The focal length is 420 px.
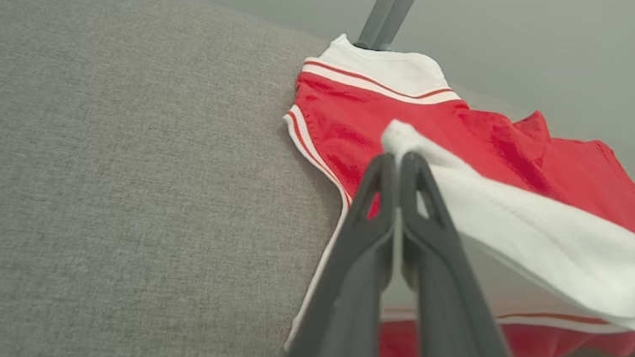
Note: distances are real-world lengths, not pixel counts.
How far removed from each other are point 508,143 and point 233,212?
253mm

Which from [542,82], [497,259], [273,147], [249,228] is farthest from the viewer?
[542,82]

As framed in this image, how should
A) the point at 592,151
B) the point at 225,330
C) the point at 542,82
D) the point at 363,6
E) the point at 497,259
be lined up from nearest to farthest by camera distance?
1. the point at 497,259
2. the point at 225,330
3. the point at 592,151
4. the point at 363,6
5. the point at 542,82

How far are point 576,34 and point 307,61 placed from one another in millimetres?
708

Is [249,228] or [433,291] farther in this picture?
[249,228]

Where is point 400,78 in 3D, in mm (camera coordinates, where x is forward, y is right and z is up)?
(381, 79, 96)

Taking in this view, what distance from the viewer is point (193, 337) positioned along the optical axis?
7.24 inches

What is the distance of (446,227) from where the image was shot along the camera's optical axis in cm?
8.1

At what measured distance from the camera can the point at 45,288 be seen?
0.18 metres

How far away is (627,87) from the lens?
853 millimetres

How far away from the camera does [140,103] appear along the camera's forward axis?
257 millimetres

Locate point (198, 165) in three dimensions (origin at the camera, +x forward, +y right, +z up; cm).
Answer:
(24.0, -6.4, 0.8)

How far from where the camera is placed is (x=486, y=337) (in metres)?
0.06

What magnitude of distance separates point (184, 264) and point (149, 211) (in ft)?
0.11

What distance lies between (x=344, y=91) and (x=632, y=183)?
0.36 meters

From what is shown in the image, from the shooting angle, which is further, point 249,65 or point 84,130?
point 249,65

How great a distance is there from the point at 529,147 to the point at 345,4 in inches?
18.37

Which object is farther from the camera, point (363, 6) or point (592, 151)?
point (363, 6)

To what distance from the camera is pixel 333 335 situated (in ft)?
0.21

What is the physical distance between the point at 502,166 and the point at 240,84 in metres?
0.23

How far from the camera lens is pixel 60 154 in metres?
0.22

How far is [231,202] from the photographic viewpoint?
0.23 metres

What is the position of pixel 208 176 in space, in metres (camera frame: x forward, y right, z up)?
(0.237, -0.058, 0.002)
